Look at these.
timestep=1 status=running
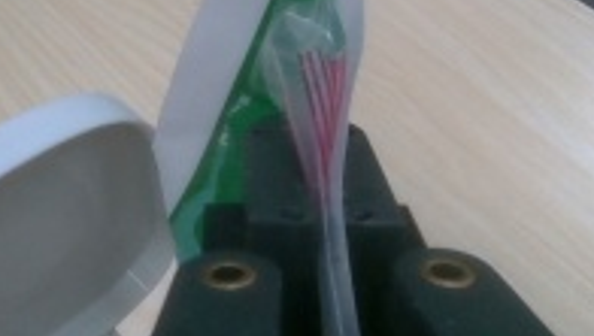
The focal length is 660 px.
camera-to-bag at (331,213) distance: 85 millimetres.
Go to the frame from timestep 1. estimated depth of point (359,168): 96 millimetres.
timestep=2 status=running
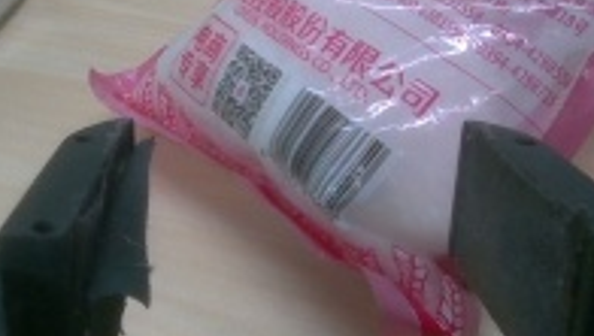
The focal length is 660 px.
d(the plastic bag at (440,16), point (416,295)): 64 millimetres.
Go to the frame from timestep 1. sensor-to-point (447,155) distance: 354 millimetres.
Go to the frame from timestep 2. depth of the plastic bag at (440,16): 157 millimetres.
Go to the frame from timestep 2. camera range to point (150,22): 283 millimetres.
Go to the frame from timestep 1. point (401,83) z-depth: 381 millimetres.
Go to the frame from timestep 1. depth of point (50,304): 156 millimetres.
